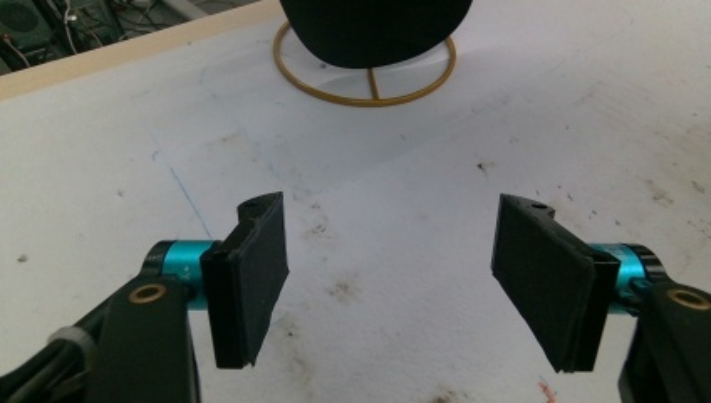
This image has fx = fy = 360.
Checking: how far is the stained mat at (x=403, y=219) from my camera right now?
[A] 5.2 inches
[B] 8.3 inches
[B] 8.3 inches
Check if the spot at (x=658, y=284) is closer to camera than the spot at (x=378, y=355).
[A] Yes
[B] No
[A] Yes
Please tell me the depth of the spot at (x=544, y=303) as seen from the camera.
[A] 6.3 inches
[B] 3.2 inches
[B] 3.2 inches
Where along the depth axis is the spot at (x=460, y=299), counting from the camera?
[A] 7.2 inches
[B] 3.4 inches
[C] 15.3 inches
[A] 7.2 inches
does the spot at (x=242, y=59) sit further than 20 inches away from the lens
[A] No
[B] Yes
[A] No
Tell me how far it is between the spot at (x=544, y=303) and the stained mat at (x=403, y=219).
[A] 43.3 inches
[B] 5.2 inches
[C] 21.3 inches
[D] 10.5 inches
[B] 5.2 inches
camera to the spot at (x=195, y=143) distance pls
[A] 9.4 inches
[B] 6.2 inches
[A] 9.4 inches
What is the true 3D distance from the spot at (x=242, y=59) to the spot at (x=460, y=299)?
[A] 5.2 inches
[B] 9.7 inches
[B] 9.7 inches
